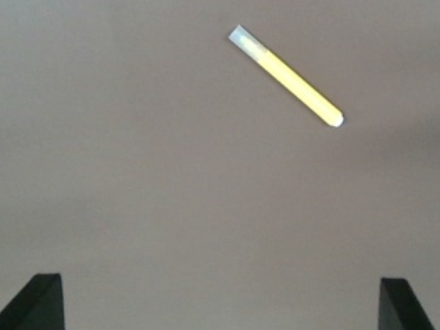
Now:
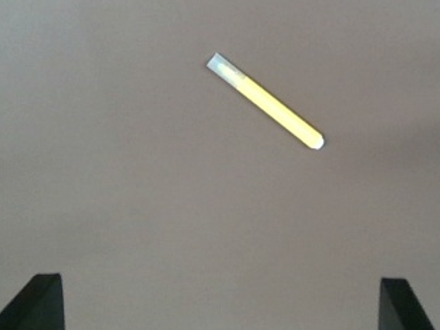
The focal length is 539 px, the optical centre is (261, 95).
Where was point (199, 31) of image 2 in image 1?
[222, 2]
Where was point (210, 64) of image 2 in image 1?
[231, 36]
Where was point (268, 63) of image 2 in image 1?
[291, 37]
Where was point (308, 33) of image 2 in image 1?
[333, 9]
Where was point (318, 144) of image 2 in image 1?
[337, 122]
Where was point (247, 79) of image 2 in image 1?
[269, 53]
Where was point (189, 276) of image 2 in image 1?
[201, 251]
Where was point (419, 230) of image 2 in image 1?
[434, 212]
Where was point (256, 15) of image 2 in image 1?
out of view
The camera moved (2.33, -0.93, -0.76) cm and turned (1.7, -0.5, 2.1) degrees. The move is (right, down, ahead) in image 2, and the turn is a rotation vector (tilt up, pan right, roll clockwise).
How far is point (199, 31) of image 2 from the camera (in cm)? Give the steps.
Same point in image 1: (222, 2)
Lens distortion: small
Without the rotation = (222, 2) rotated by (-1.7, 0.5, -2.1) degrees = (224, 20)
Disparity in x = 224 − 199 = 25 px
Pixels from centre = 224 − 261 = -37 px
Depth = (focal length × move right − pixels from centre × move ahead) / disparity = (539 × 2.33 − (-37) × (-0.76)) / 25 = (1255.87 − 28.12) / 25 = 1227.75 / 25 = 49.1 cm
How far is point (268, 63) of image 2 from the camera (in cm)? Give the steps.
Same point in image 1: (291, 37)
Lens distortion: small
Without the rotation = (291, 37) rotated by (-1.7, 0.5, -2.1) degrees = (294, 52)
Disparity in x = 294 − 268 = 26 px
Pixels from centre = 294 − 261 = 33 px
Depth = (focal length × move right − pixels from centre × move ahead) / disparity = (539 × 2.33 − 33 × (-0.76)) / 26 = (1255.87 − (-25.08)) / 26 = 1280.95 / 26 = 49.3 cm
